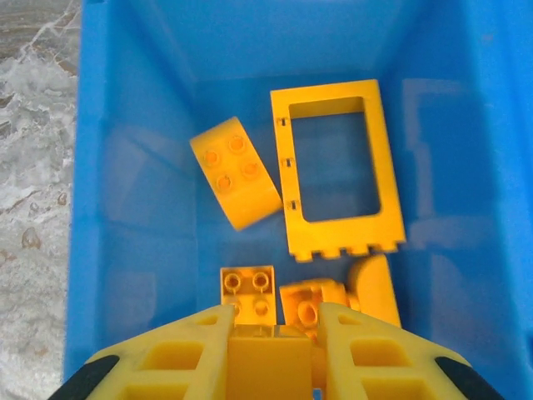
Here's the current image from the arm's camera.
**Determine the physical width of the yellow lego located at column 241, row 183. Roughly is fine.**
3 cm.

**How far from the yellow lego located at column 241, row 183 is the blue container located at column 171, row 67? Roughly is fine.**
8 cm.

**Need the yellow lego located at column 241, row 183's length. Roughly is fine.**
6 cm.

